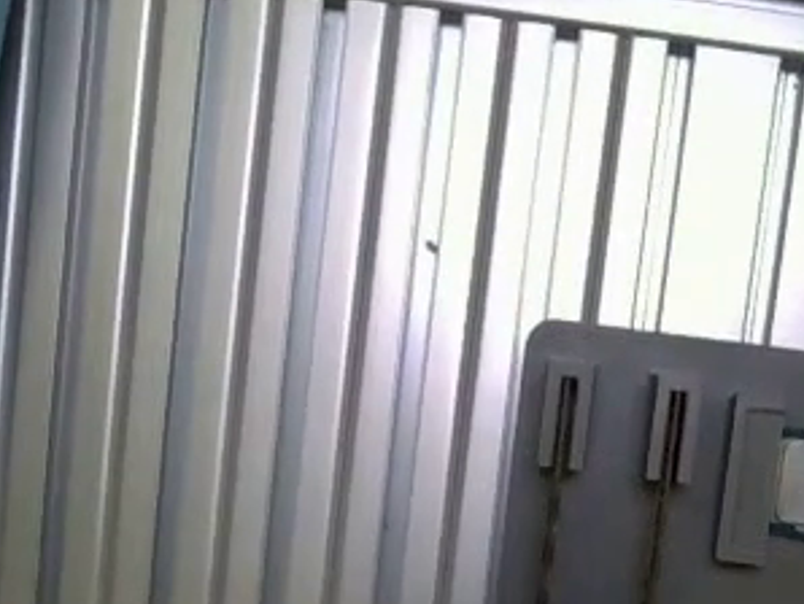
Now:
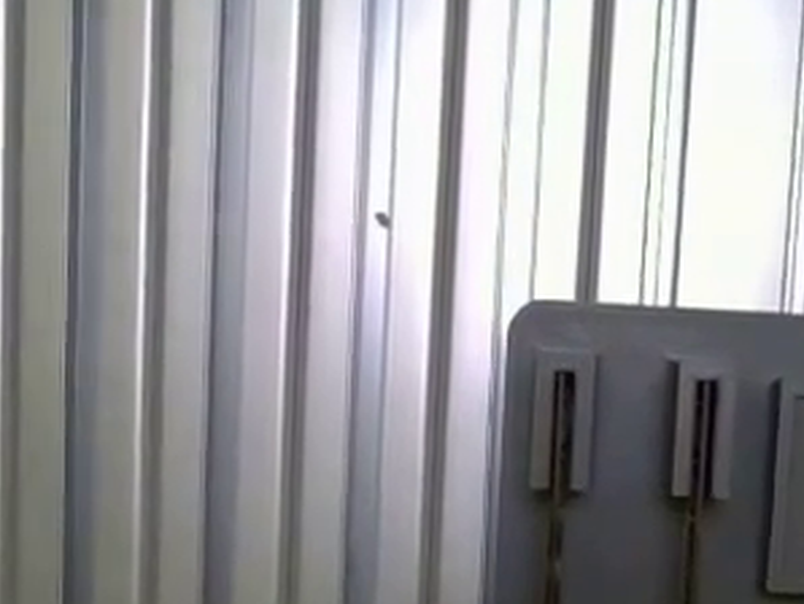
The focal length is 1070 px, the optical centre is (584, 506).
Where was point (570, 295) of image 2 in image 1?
[577, 316]
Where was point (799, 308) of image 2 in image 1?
[757, 334]
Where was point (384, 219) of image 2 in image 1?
[433, 246]
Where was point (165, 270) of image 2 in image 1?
[256, 275]
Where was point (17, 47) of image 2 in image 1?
[151, 91]
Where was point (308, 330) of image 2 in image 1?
[367, 330]
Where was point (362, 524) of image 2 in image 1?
[399, 487]
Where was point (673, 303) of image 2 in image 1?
[657, 326]
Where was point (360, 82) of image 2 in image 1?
[421, 137]
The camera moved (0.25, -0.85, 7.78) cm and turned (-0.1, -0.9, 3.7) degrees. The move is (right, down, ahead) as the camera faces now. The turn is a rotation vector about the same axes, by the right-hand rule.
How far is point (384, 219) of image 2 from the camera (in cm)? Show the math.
In image 1: (433, 246)
Lens distortion: small
With the camera's turn undone = (433, 246) rotated by (0.1, 0.9, -3.7) degrees = (434, 254)
Shift in x = 434 − 384 = 50 px
Pixels from centre = 434 − 584 = -150 px
Depth = (focal length × move right − pixels from centre × move ahead) / shift = (1070 × 0.25 − (-150) × 7.78) / 50 = (267.5 − (-1167)) / 50 = 1434.5 / 50 = 28.7 cm
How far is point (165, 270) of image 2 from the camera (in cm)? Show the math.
In image 1: (256, 275)
Lens distortion: small
With the camera's turn undone = (256, 275) rotated by (0.1, 0.9, -3.7) degrees = (260, 295)
Shift in x = 260 − 165 = 95 px
Pixels from centre = 260 − 584 = -324 px
Depth = (focal length × move right − pixels from centre × move ahead) / shift = (1070 × 0.25 − (-324) × 7.78) / 95 = (267.5 − (-2520.72)) / 95 = 2788.22 / 95 = 29.3 cm
